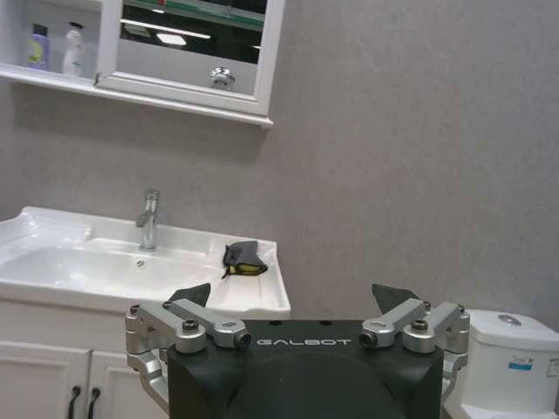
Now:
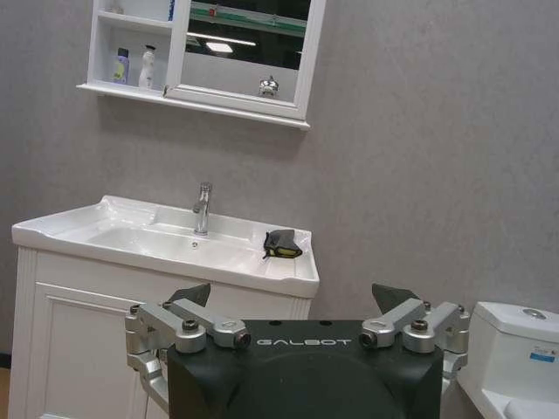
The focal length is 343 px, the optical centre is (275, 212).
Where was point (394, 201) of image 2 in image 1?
[366, 205]
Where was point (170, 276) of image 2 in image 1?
[103, 313]
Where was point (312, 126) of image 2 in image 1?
[275, 123]
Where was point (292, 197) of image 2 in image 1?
[253, 204]
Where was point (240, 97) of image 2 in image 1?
[190, 88]
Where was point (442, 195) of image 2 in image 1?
[416, 199]
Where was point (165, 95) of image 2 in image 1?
[97, 85]
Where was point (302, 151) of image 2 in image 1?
[264, 151]
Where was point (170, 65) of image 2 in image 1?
[102, 47]
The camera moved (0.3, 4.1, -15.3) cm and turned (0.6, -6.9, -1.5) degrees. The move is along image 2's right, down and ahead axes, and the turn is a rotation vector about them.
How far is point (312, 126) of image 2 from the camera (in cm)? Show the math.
In image 1: (275, 123)
Lens distortion: small
Corrected for the turn = (275, 123) rotated by (-0.6, 6.9, 1.5) degrees = (319, 127)
Disparity in x = 319 - 312 = 7 px, too small to triangulate
Estimated depth: about 123.8 cm
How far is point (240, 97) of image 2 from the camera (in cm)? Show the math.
In image 1: (190, 88)
Lens distortion: small
Corrected for the turn = (190, 88) rotated by (-0.6, 6.9, 1.5) degrees = (236, 93)
Disparity in x = 236 - 240 = -4 px, too small to triangulate
Estimated depth: about 114.6 cm
